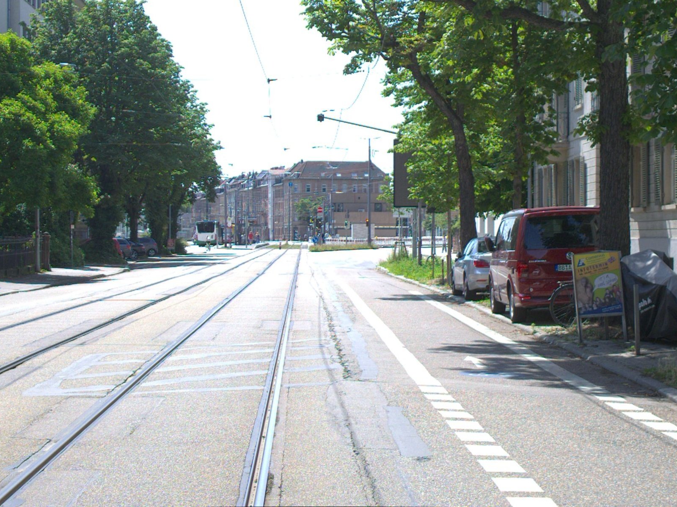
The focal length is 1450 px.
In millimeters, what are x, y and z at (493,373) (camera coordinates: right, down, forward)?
(1839, 1407, 17192)

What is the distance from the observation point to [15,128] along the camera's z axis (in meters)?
52.8

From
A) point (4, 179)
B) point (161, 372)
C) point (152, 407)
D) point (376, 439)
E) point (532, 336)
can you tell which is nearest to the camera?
point (376, 439)

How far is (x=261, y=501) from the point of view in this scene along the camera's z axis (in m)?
8.59

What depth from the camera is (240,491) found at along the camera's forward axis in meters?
8.65

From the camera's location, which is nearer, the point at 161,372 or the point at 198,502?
the point at 198,502

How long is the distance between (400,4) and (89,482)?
96.7ft

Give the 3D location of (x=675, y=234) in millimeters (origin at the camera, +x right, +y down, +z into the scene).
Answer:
(8344, -475, 36078)

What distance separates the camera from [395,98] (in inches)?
2308

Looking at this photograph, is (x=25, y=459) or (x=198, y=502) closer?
(x=198, y=502)

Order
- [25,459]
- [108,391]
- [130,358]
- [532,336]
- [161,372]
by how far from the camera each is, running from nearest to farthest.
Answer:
[25,459], [108,391], [161,372], [130,358], [532,336]

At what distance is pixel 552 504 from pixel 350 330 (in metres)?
15.7

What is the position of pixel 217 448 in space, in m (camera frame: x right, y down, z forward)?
(-0.87, 1.39, 10.40)

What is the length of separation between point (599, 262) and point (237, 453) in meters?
11.0

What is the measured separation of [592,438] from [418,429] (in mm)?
1384

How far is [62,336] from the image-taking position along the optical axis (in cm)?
2196

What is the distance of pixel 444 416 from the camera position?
1246cm

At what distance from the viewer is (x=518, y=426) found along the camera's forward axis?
39.2 feet

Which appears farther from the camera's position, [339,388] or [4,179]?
[4,179]

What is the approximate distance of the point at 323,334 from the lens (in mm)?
22792

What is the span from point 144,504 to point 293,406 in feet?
16.3

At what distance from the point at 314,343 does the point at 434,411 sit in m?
8.12

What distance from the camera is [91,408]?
12.7m
